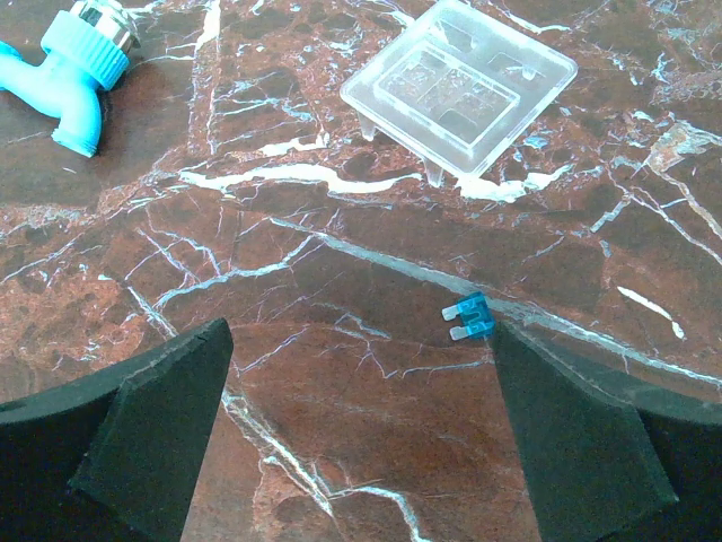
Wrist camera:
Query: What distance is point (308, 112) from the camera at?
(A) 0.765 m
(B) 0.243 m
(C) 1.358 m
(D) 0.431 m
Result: (B) 0.243 m
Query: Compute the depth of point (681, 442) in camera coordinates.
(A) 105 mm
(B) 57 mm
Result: (B) 57 mm
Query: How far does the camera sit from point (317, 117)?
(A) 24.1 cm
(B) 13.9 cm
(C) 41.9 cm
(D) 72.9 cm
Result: (A) 24.1 cm
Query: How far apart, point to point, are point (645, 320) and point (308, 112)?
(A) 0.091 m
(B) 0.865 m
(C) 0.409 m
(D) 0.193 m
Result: (D) 0.193 m
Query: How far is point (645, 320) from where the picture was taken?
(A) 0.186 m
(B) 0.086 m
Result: (A) 0.186 m
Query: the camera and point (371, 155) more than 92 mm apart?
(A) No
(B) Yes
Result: (B) Yes
